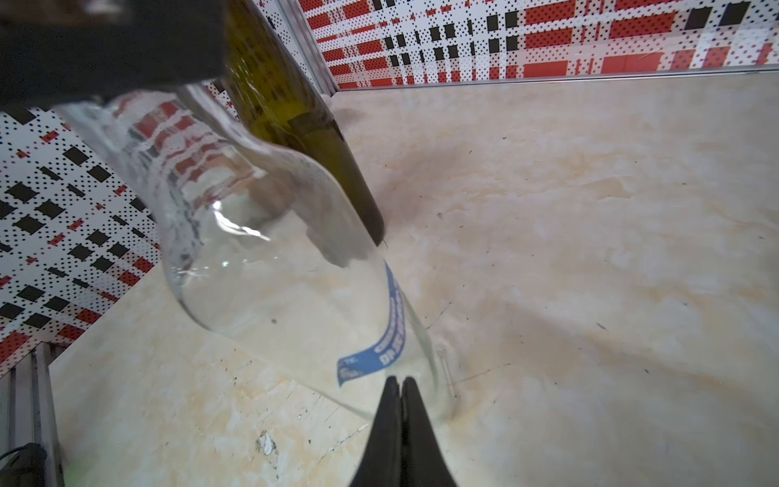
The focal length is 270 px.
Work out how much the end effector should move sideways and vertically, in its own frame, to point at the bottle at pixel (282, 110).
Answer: To center the bottle at pixel (282, 110) on the tool axis, the gripper moves 8.7 cm left and 7.7 cm up.
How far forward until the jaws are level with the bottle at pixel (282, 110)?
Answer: The forward distance from the fingertips along the approach axis to the bottle at pixel (282, 110) is 16.8 cm.
